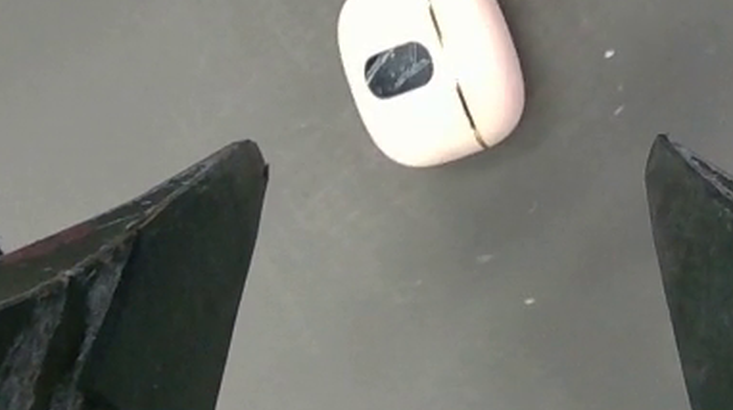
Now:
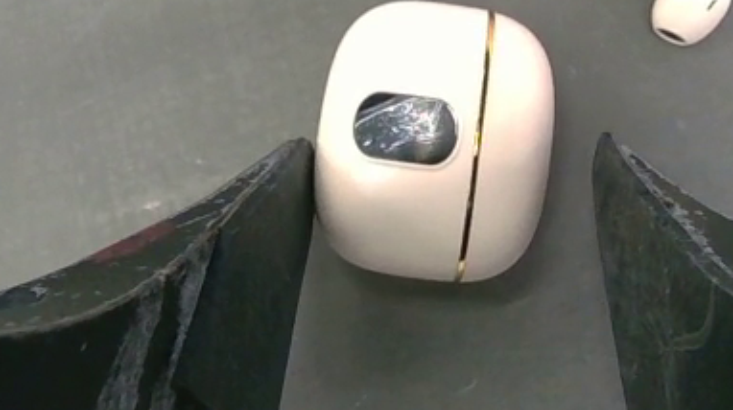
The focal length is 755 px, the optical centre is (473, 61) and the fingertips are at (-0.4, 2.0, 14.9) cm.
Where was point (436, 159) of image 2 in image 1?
[427, 80]
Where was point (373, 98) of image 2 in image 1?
[369, 61]
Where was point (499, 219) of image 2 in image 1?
[491, 99]
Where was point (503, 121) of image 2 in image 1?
[460, 35]
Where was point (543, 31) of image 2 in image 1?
out of view
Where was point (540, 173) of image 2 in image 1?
[508, 56]
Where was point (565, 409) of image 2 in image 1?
[607, 202]
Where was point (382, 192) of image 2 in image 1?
[403, 116]
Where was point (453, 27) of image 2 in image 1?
out of view
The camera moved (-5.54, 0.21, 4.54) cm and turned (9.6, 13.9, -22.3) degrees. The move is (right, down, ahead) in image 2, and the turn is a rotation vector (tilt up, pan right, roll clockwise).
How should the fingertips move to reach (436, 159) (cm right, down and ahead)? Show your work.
In image 1: (427, 80)
Lens distortion: small
Corrected for the turn = (427, 80) rotated by (-9.6, -13.9, 22.3) degrees = (209, 152)
Disparity in x = 209 - 436 = -227 px
Pixels from centre = 209 - 473 = -264 px
Depth = (focal length * move right - pixels from centre * move ahead) / disparity = (755 * (-5.54) - (-264) * 4.54) / (-227) = (-4182.7 - (-1198.56)) / (-227) = -2984.14 / (-227) = 13.1 cm
Right of the camera = (x - centre x) * depth / focal length = (436 - 473) * 13.1 / 755 = -0.6 cm
Down from the camera = (y - centre y) * depth / focal length = (159 - 61) * 13.1 / 755 = 1.7 cm
Offset = (right, down, depth) - fingertips = (-0.6, 1.7, 13.1) - (-0.4, 2.0, 14.9) = (-0.2, -0.3, -1.8) cm
Between the fingers? maybe
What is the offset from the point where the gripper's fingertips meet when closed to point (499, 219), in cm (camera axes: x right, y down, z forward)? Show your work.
In image 1: (491, 99)
Lens distortion: small
Corrected for the turn = (491, 99) rotated by (-9.6, -13.9, 22.3) degrees = (266, 196)
Disparity in x = 266 - 499 = -233 px
Pixels from centre = 266 - 473 = -207 px
Depth = (focal length * move right - pixels from centre * move ahead) / disparity = (755 * (-5.54) - (-207) * 4.54) / (-233) = (-4182.7 - (-939.78)) / (-233) = -3242.92 / (-233) = 13.9 cm
Right of the camera = (x - centre x) * depth / focal length = (499 - 473) * 13.9 / 755 = 0.5 cm
Down from the camera = (y - centre y) * depth / focal length = (219 - 61) * 13.9 / 755 = 2.9 cm
Offset = (right, down, depth) - fingertips = (0.5, 2.9, 13.9) - (-0.4, 2.0, 14.9) = (0.9, 0.9, -1.0) cm
Between the fingers? yes
